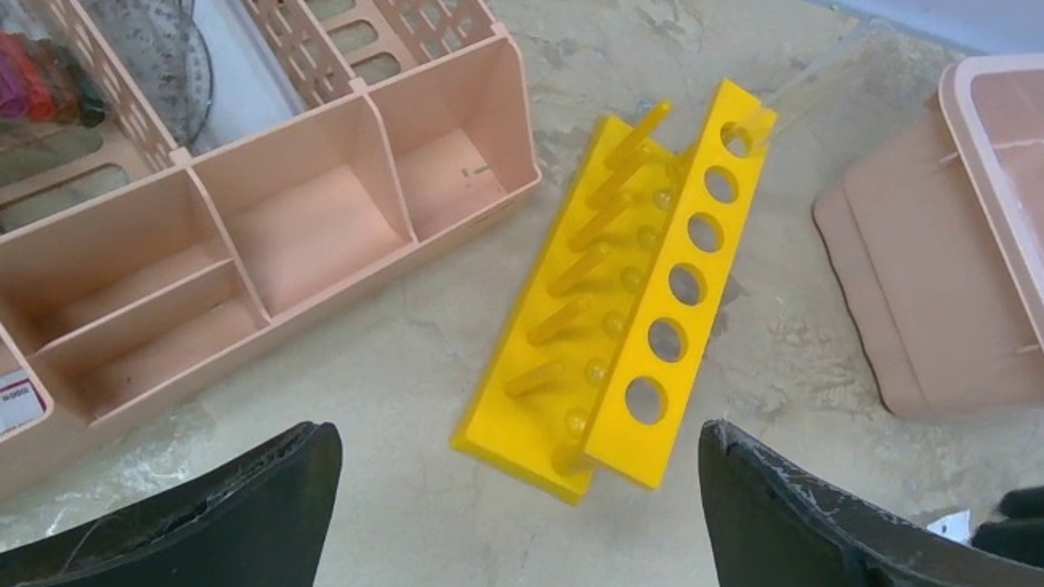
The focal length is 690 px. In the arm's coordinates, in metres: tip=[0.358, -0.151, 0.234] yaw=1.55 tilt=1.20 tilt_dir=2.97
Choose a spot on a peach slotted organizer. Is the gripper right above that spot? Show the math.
Peach slotted organizer: pixel (58, 307)
Where the gripper would land: (372, 510)
Offset right in the image ≈ -0.145 m
Offset up in the image ≈ 0.079 m
Image right, in the arm's axes = (cos(yaw), sin(yaw)) = (cos(1.55), sin(1.55)) = (0.021, 1.000)
Image up, in the arm's axes = (-sin(yaw), cos(yaw)) = (-1.000, 0.021)
Move = offset right × image right + offset up × image up = -0.145 × (0.021, 1.000) + 0.079 × (-1.000, 0.021) = (-0.082, -0.143) m
New position = tip + move = (0.358, -0.151) + (-0.082, -0.143) = (0.276, -0.294) m
Distance to move = √((-0.082)² + (-0.143)²) = 0.165 m
Lined up (within 0.02 m)? 0.165 ≥ 0.02, so no
